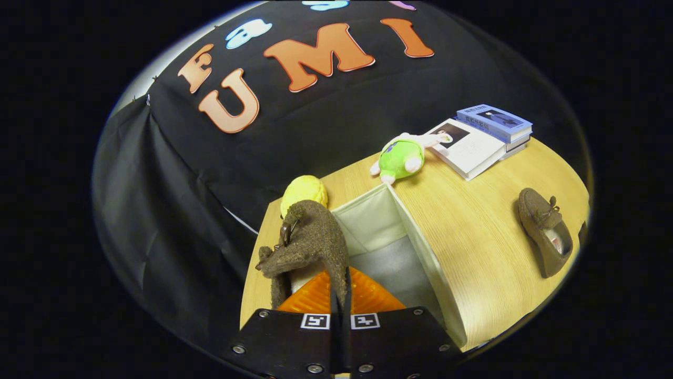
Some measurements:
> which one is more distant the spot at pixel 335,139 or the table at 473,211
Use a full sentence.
Between the table at 473,211 and the spot at pixel 335,139, the one that lies farther from the camera is the spot at pixel 335,139.
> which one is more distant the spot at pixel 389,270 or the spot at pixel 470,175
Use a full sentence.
Between the spot at pixel 470,175 and the spot at pixel 389,270, the one that lies farther from the camera is the spot at pixel 470,175.
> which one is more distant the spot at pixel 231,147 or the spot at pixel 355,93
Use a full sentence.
Between the spot at pixel 355,93 and the spot at pixel 231,147, the one that lies farther from the camera is the spot at pixel 231,147.
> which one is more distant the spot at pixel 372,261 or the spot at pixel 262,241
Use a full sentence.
Between the spot at pixel 262,241 and the spot at pixel 372,261, the one that lies farther from the camera is the spot at pixel 262,241.
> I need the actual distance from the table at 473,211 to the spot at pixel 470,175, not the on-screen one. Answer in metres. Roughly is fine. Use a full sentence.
The table at 473,211 and the spot at pixel 470,175 sit about 0.12m from each other.
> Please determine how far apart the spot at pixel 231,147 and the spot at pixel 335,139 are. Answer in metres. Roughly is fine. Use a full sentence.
The actual distance between the spot at pixel 231,147 and the spot at pixel 335,139 is close to 0.49m.
